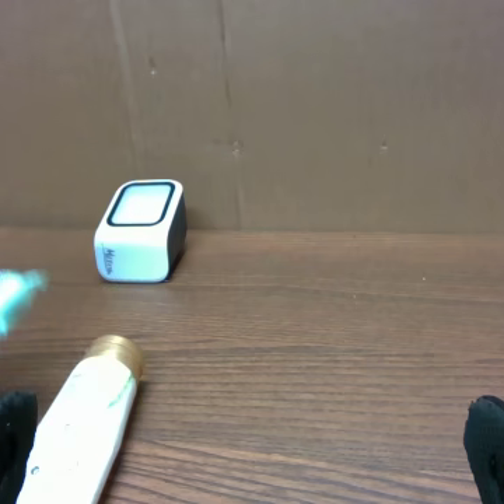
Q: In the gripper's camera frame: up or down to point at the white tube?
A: Down
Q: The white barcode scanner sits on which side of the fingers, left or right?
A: Left
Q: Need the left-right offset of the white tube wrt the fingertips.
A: 111 mm left
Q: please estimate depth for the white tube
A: 289 mm
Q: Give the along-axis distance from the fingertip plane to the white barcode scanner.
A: 412 mm
